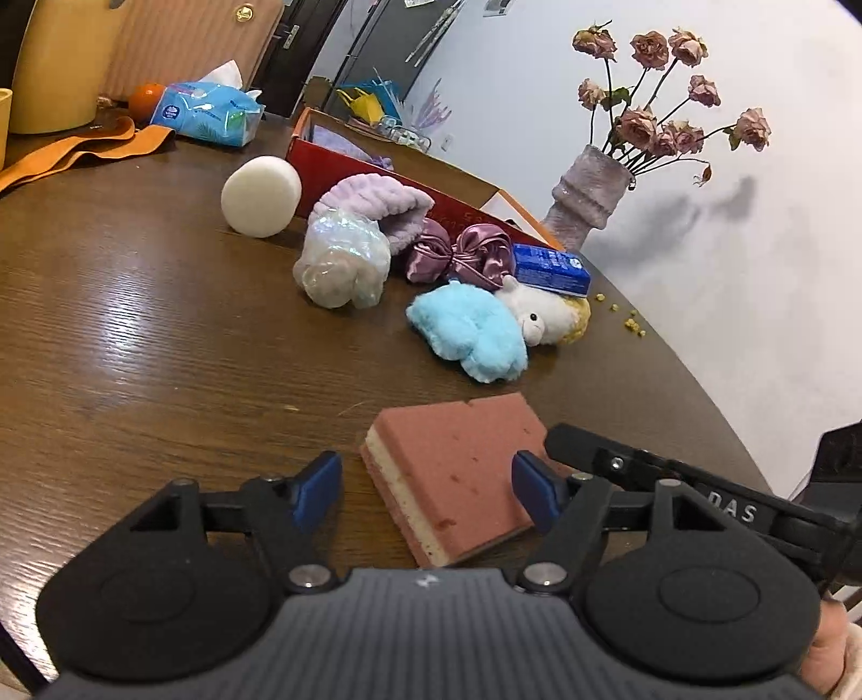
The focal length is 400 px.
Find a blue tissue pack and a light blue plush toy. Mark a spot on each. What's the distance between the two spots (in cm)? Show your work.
Blue tissue pack: at (543, 268), depth ≈ 34.9 cm
Light blue plush toy: at (465, 324), depth ≈ 27.1 cm
Difference in the image plane ≈ 9.8 cm
Depth difference = 34.9 - 27.1 = 7.8 cm
Total distance = √(difference in the image plane² + depth difference²) = √(9.8² + 7.8²) = 12.5 cm
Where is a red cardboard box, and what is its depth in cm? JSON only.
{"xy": [453, 205], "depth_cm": 36.7}
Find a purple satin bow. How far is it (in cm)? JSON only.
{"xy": [480, 258], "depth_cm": 37.3}
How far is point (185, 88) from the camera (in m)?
0.33
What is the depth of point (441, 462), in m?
0.16
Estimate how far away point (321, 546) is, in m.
0.14
